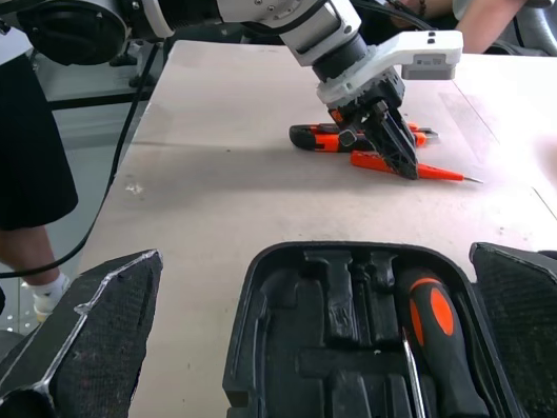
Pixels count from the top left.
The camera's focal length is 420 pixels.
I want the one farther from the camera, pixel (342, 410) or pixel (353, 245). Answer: That would be pixel (353, 245).
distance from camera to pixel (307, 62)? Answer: Estimated at 338 mm.
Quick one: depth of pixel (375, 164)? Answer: About 368 mm from the camera.
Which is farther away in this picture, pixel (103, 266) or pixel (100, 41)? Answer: Pixel (100, 41) sits farther back.
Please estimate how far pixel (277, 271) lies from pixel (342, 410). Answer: About 93 mm apart.
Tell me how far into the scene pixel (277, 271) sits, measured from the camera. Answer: Roughly 264 mm from the viewpoint.
